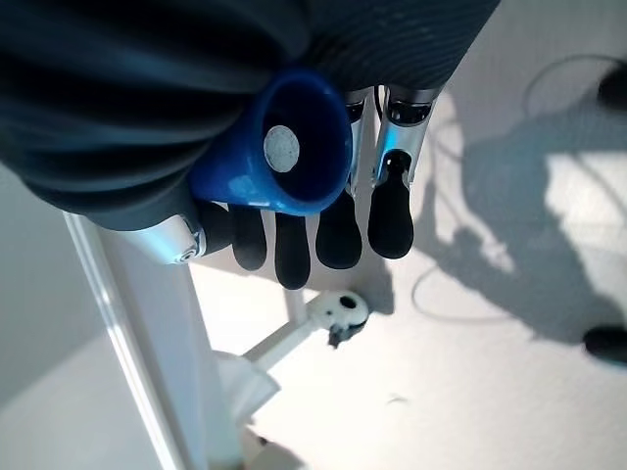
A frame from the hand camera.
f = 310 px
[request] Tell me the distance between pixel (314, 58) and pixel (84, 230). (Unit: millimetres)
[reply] around 156 millimetres
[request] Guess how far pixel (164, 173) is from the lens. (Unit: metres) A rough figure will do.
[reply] around 0.06 metres
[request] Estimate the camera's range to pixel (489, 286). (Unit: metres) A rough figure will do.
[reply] around 0.52 metres
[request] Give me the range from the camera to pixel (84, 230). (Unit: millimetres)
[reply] around 166 millimetres
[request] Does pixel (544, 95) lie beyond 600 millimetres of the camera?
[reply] no
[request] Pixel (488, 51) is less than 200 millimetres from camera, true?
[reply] no
